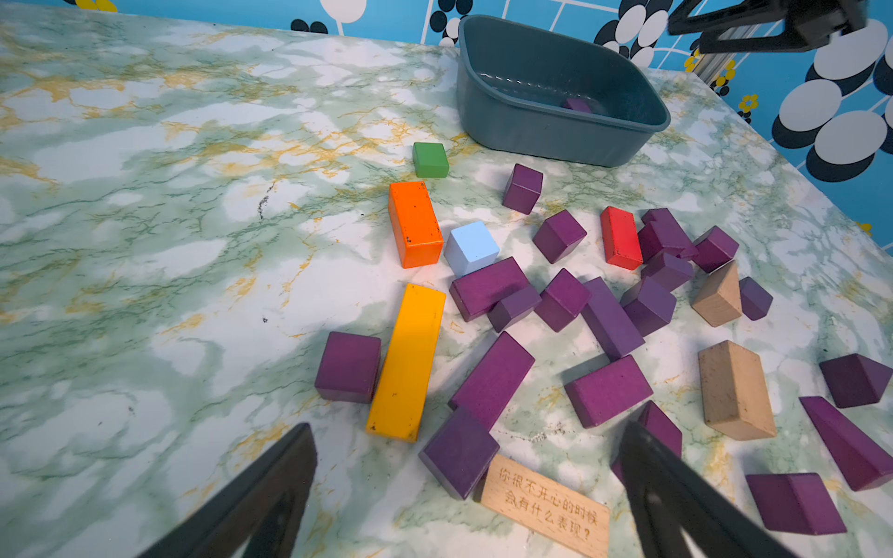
A robot must reject the incorrect claim about distance to the camera. Which does it reject: the green cube at x=429, y=156 is nearer or the purple cube at x=488, y=388 is nearer? the green cube is nearer
If the purple cube at x=488, y=388 and the green cube at x=429, y=156 swapped places, would the purple cube at x=488, y=388 end up farther from the camera than it is now? yes
